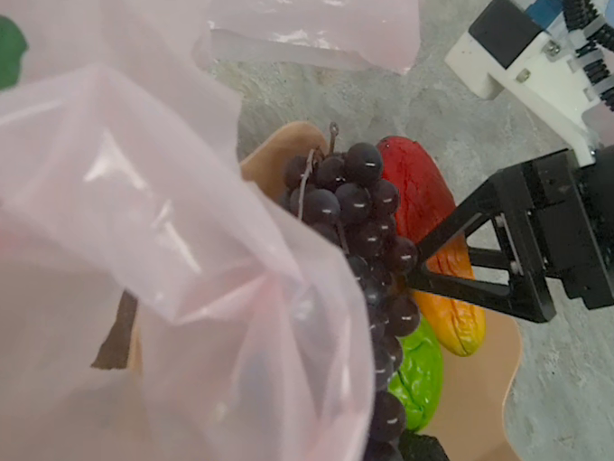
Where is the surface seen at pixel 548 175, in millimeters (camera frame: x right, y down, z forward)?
(109, -24, 274)

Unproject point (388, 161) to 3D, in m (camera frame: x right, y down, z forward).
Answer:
(0.047, -0.039, 0.349)

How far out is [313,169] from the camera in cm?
30.4

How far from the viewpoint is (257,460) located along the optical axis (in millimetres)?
89

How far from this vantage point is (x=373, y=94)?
507mm

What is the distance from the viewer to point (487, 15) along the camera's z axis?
12.10 inches

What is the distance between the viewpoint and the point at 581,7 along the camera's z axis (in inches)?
11.30

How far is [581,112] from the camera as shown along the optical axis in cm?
30.5

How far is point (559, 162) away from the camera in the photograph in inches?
10.69

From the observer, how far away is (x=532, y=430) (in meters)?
0.48

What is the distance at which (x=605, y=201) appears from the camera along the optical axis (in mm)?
282
